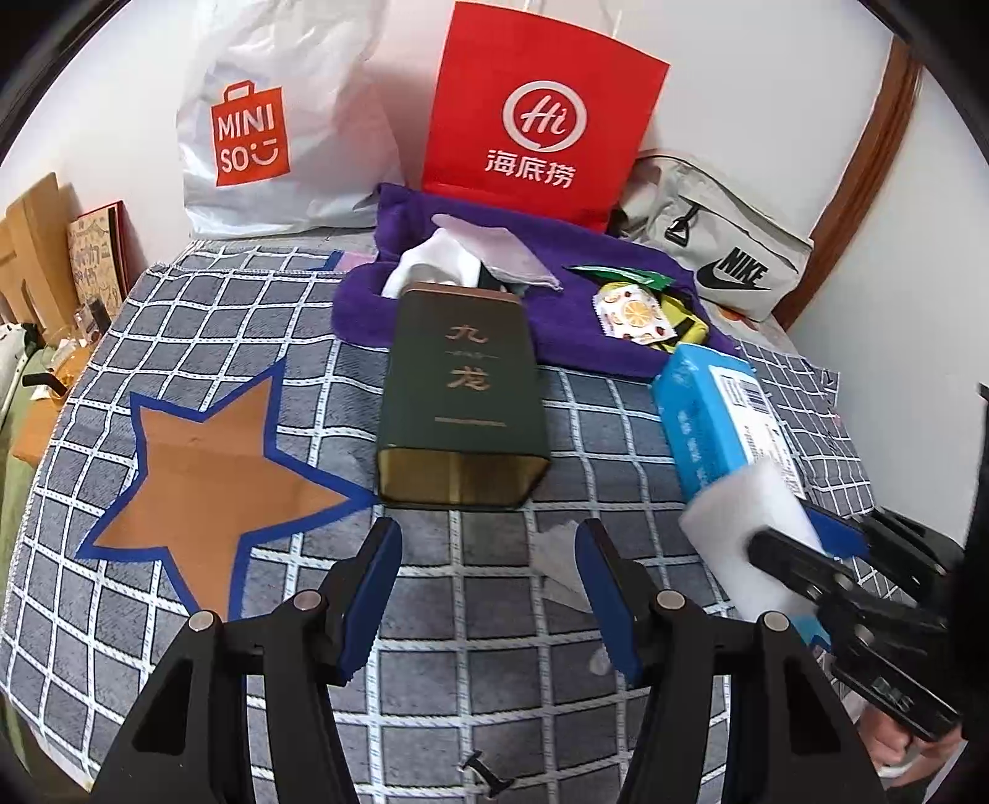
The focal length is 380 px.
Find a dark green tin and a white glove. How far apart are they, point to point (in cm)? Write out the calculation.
Dark green tin: pixel (460, 396), depth: about 17.2 cm
White glove: pixel (427, 260), depth: about 25.7 cm
Gap in the image plane: about 11.3 cm
Depth gap = 25.7 - 17.2 = 8.5 cm
Distance = sqrt(gap in the image plane^2 + depth gap^2) = sqrt(11.3^2 + 8.5^2) = 14.1 cm
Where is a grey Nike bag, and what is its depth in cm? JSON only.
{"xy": [723, 260], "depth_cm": 39.6}
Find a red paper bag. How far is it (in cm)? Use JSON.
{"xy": [538, 124], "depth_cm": 29.4}
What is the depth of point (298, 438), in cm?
20.7
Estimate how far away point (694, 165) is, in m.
0.327
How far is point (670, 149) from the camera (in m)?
0.333
